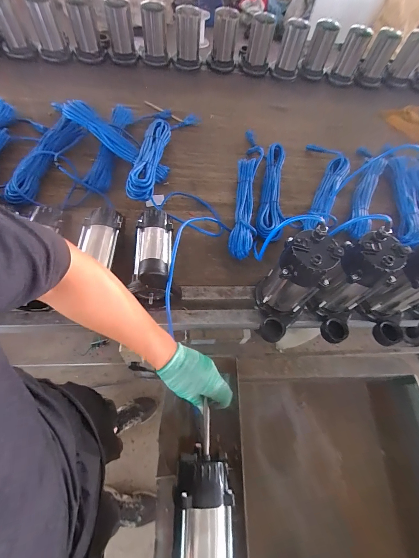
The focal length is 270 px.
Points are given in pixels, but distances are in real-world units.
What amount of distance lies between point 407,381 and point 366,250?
38.4cm

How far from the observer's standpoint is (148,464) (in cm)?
114.1

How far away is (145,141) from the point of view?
0.764 meters

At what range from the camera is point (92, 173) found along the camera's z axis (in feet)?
2.671

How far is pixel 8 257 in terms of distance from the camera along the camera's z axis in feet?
0.883

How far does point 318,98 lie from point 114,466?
167.8 cm

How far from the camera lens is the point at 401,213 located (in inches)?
31.21

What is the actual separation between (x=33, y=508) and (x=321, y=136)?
1118 millimetres

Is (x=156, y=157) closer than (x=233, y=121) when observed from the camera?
Yes

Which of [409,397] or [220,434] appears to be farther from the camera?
[409,397]

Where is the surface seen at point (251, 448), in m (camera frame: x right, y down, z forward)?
(0.110, 0.443, 0.697)

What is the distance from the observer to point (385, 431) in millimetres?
633

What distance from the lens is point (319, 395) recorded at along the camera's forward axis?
0.700m

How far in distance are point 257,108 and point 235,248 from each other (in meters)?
0.651

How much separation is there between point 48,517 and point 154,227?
50.9 cm

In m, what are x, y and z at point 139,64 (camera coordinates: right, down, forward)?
(-0.273, -0.832, 1.032)

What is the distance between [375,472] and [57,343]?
1350 millimetres

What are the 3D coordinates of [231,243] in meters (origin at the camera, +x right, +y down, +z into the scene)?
(0.056, -0.091, 0.681)

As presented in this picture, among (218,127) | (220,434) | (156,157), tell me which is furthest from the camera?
(218,127)

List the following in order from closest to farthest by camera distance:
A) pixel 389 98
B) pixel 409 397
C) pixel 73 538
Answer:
pixel 73 538 < pixel 409 397 < pixel 389 98

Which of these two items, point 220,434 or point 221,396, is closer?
point 221,396

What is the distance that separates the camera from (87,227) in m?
0.612

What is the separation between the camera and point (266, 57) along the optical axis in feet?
3.468
